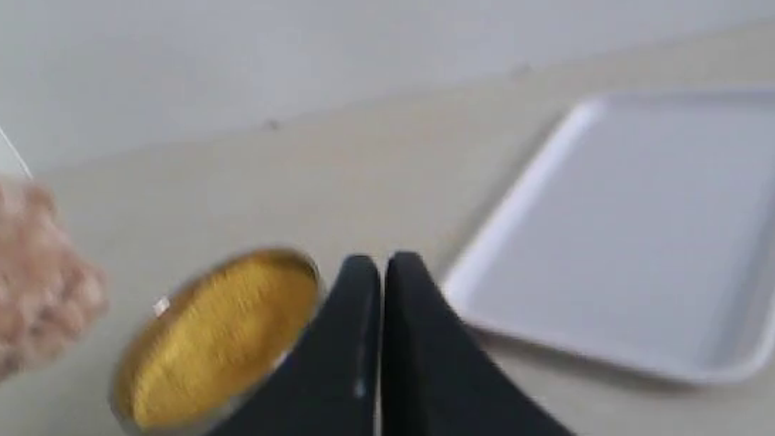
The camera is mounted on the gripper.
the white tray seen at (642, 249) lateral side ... right
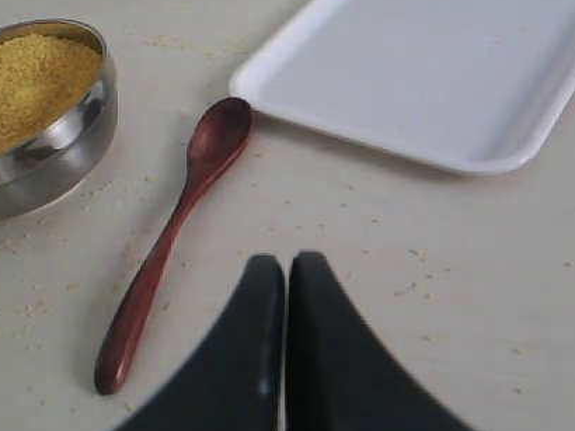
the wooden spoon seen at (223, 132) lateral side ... left
